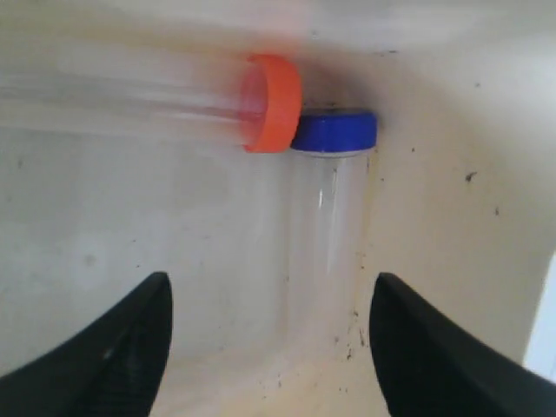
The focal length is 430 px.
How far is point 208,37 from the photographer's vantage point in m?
0.151

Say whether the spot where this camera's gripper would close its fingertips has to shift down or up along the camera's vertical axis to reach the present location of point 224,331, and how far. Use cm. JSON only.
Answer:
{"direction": "down", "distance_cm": 3.0}

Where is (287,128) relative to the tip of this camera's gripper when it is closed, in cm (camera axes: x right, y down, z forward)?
(0.5, -5.5, 3.5)

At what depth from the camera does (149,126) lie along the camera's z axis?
0.155 metres

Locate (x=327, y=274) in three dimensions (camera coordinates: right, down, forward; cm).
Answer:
(2.4, 4.0, 20.4)

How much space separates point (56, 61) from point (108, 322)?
0.092 metres

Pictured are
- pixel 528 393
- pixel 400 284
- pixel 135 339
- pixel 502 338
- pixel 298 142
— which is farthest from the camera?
pixel 298 142

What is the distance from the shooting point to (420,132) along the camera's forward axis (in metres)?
0.162

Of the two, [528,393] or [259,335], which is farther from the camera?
[259,335]

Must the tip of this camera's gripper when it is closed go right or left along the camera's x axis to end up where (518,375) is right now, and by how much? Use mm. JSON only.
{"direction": "right", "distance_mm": 41}

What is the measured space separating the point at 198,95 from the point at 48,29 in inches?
1.99

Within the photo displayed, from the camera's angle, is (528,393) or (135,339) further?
(135,339)

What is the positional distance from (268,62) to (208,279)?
91mm

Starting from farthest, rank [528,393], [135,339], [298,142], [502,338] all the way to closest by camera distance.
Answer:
[298,142] > [502,338] > [135,339] > [528,393]

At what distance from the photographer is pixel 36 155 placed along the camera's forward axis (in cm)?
14.2

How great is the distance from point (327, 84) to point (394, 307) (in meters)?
0.103

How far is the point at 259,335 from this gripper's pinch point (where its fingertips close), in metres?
0.086

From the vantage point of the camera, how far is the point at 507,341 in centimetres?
14.1

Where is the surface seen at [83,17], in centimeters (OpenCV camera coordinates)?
(-6.1, -5.5, 13.6)

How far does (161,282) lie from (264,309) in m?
0.097

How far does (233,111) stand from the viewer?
165 millimetres

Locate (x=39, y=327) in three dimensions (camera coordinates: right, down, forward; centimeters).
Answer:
(-8.6, 5.0, 15.7)

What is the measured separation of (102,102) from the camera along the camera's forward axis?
14.6cm

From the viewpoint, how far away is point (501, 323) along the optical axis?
0.143 m

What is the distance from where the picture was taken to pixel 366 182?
0.644ft

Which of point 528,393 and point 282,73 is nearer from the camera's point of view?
point 528,393

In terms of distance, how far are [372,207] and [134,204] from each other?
103 mm
